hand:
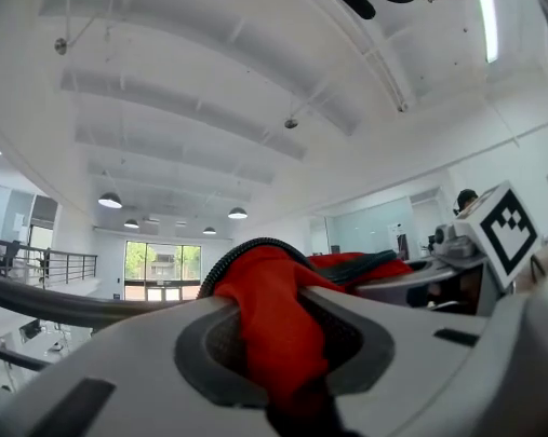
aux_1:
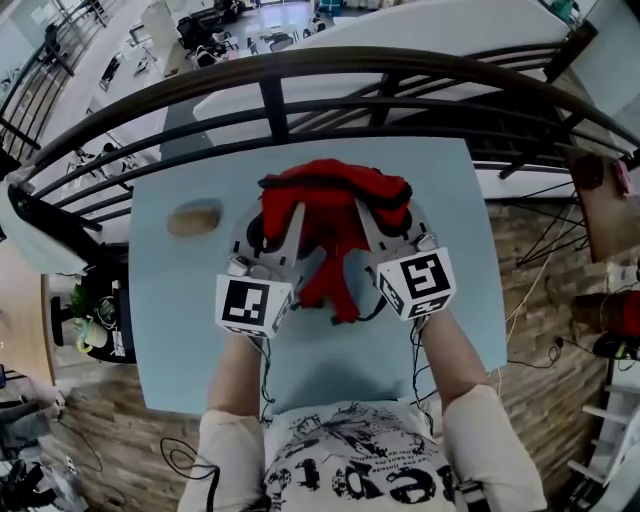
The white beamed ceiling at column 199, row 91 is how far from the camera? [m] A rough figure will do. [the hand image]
The z-distance from the camera to the white beamed ceiling at column 199, row 91 is 2.2 metres.
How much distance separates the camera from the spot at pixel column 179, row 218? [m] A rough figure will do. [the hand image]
Relative to the camera, the spot at pixel column 179, row 218 sits at a depth of 5.9 metres.
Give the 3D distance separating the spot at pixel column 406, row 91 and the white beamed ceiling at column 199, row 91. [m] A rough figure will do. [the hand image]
The distance of the spot at pixel column 406, row 91 from the white beamed ceiling at column 199, row 91 is about 3.5 metres.
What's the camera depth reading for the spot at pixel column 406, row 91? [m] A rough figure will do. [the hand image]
The estimated depth of the spot at pixel column 406, row 91 from the camera is 1.7 metres.
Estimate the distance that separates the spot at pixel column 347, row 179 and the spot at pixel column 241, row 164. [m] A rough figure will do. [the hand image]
The distance separating the spot at pixel column 347, row 179 and the spot at pixel column 241, row 164 is roughly 2.8 metres.
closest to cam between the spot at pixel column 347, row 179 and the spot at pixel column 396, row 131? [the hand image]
Of the spot at pixel column 347, row 179 and the spot at pixel column 396, row 131, the lower depth value goes to the spot at pixel column 396, row 131.
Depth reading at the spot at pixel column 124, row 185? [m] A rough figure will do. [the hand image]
Looking through the camera, the spot at pixel column 124, row 185 is about 4.3 metres away.
